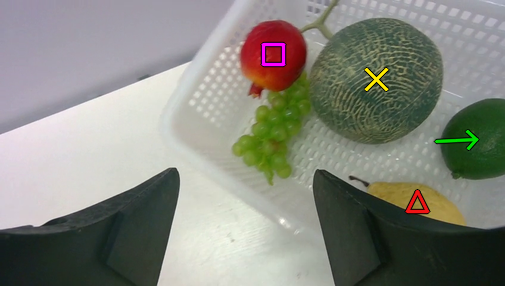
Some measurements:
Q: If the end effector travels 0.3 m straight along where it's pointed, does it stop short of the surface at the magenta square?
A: No.
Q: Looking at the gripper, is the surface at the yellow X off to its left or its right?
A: Right.
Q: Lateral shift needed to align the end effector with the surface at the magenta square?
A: 0.026 m right.
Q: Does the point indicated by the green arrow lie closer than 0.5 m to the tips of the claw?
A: Yes.
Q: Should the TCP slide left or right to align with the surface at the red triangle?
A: Right.
